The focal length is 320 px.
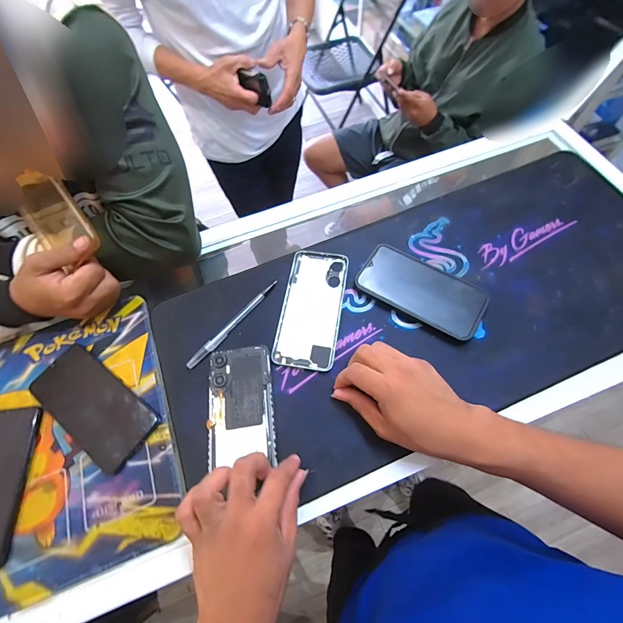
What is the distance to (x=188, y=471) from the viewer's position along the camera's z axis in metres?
0.345

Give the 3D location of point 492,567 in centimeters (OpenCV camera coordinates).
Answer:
(16.7, 23.6, 29.4)

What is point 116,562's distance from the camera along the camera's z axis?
317 mm

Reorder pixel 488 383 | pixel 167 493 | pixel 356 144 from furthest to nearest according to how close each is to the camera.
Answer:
pixel 356 144, pixel 488 383, pixel 167 493

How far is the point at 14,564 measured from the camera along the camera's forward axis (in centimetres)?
31.9

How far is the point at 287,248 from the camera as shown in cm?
171.0

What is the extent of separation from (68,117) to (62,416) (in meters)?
0.337

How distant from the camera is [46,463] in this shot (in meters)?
0.359

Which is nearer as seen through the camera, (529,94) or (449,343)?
(449,343)

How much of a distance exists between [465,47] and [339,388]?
1158 millimetres

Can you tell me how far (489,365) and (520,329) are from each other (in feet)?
0.208

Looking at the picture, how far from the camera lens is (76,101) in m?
0.347

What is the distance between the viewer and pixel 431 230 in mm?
465

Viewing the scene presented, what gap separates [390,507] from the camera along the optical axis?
1.232m

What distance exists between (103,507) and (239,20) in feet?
2.911

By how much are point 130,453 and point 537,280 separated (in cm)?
54.7

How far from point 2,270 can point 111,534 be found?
0.347 meters

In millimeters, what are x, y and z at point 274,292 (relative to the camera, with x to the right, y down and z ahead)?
(-51, -26, 433)

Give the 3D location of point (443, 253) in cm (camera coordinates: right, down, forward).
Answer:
(18.6, -8.2, 44.9)

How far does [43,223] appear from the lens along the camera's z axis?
0.411 metres

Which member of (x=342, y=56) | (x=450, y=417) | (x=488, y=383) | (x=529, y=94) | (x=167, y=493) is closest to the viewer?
(x=450, y=417)

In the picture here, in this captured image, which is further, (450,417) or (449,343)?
(449,343)

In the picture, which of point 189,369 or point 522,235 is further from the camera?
point 522,235
